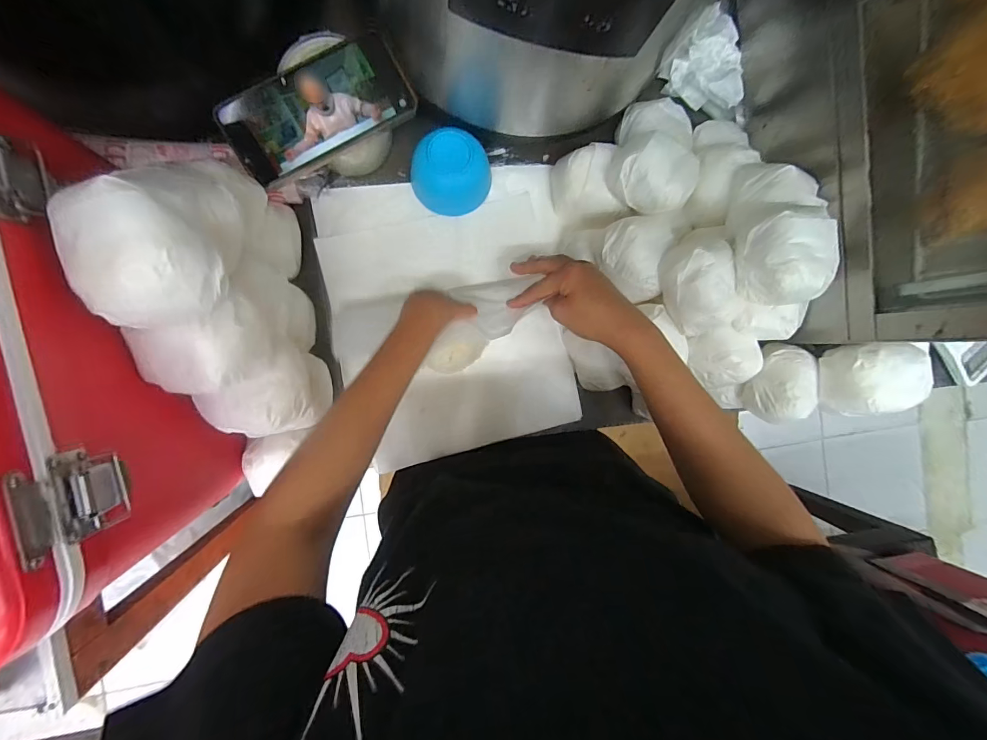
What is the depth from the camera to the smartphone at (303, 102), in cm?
37.4
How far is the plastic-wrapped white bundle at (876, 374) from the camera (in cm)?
41.1
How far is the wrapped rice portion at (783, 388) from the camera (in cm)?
44.6
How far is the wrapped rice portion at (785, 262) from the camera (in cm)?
37.0
